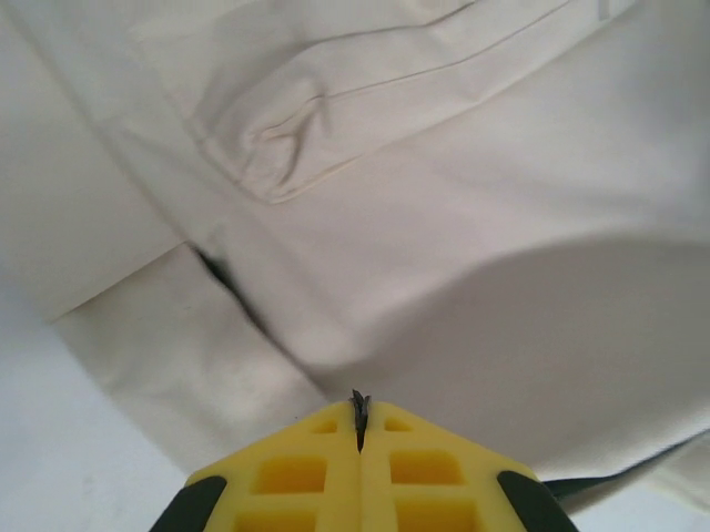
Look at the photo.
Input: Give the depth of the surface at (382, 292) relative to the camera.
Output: Maybe 17.2 centimetres.
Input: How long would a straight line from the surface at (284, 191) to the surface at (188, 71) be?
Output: 5.4 centimetres or so.
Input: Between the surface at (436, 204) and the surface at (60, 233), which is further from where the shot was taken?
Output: It would be the surface at (436, 204).
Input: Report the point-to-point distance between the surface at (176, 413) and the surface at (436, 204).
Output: Just about 12.7 centimetres.
